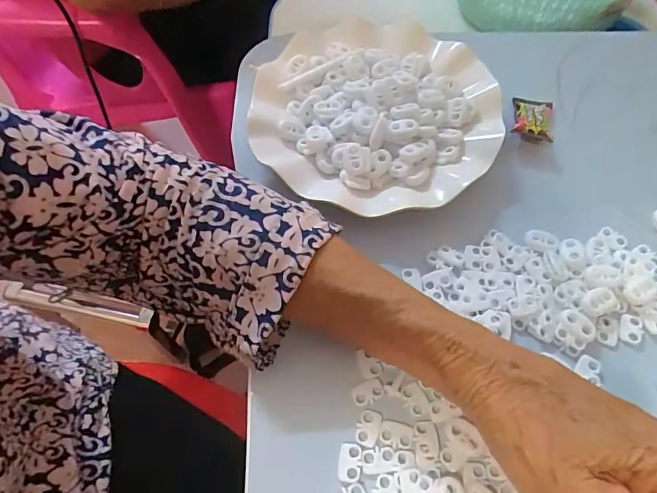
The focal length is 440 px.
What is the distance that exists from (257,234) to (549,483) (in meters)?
0.171

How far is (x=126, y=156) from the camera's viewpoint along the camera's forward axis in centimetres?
25.1

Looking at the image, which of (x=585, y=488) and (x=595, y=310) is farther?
(x=595, y=310)

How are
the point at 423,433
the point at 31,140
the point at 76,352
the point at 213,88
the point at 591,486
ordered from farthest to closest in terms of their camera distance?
the point at 213,88, the point at 76,352, the point at 423,433, the point at 31,140, the point at 591,486

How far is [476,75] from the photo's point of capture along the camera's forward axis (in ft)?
1.127

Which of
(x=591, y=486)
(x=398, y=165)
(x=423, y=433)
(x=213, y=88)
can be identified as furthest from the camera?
(x=213, y=88)

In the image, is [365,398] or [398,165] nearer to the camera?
[365,398]

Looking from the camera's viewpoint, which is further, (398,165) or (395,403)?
(398,165)

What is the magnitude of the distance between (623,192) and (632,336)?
0.371ft

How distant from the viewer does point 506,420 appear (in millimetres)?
178

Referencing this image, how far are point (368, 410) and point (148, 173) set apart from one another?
181mm

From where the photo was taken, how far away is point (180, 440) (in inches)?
16.39

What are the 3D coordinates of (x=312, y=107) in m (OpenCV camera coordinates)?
(-0.012, -0.103, 0.331)

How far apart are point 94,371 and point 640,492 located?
386mm

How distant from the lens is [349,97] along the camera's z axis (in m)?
0.339

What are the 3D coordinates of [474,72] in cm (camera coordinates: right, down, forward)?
(11.7, -13.8, 34.6)

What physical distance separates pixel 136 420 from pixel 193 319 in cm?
19.6

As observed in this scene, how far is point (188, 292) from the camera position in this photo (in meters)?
0.267

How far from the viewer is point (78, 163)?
0.224 m

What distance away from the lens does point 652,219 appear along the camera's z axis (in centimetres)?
30.1

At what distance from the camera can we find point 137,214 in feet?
0.820

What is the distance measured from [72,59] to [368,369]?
0.797 m

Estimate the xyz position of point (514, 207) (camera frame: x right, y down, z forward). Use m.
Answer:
(0.131, -0.028, 0.308)
